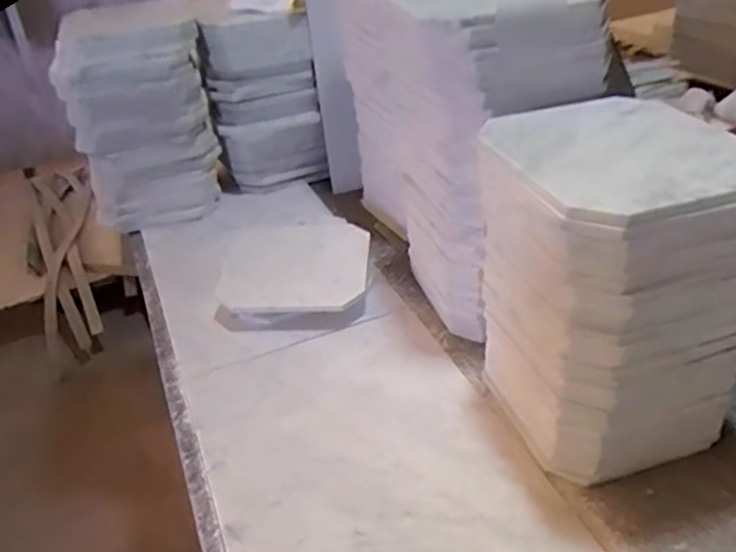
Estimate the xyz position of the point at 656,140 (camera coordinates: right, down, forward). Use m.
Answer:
(0.250, -0.117, 0.543)

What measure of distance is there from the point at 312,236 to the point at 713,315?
55.7cm

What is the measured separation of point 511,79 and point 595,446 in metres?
0.35

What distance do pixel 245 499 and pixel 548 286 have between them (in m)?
0.35

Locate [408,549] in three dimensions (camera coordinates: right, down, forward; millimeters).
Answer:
(36, 246, 564)

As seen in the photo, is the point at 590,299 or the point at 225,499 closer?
the point at 590,299

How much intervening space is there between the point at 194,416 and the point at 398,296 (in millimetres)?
311

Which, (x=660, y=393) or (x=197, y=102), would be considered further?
(x=197, y=102)

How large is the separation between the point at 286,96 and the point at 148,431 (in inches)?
36.55

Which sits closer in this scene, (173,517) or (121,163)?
(121,163)

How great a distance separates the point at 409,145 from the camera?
824 mm

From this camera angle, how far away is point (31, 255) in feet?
7.38

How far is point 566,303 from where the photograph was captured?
50.8 cm

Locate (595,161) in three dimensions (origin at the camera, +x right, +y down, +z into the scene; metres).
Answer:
(0.190, -0.096, 0.524)

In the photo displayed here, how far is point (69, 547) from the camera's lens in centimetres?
172.0

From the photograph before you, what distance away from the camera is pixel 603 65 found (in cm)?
64.3

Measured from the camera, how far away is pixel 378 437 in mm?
661

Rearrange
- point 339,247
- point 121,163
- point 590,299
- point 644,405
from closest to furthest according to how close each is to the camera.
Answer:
point 590,299 < point 644,405 < point 339,247 < point 121,163

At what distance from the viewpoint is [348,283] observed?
869 millimetres

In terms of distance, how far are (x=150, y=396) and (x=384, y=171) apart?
94.1cm

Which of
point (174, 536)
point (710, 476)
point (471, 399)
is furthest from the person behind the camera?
point (174, 536)

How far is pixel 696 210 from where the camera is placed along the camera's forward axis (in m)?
0.46

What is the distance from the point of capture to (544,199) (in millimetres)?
487
